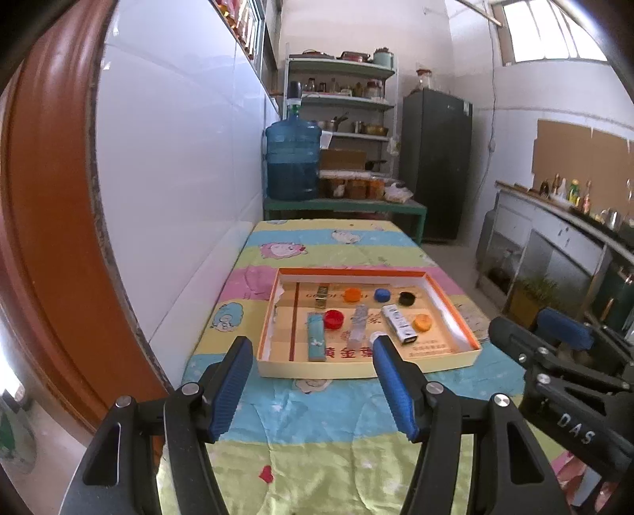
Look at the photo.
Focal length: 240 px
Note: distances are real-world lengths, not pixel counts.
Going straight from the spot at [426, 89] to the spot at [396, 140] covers 0.60m.
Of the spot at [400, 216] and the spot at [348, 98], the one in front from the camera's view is the spot at [348, 98].
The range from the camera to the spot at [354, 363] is 0.26m.
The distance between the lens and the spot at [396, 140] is 1.87m.
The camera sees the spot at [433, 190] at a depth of 1.93m.
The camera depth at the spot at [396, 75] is 1.58m.
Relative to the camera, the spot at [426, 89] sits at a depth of 1.44m.
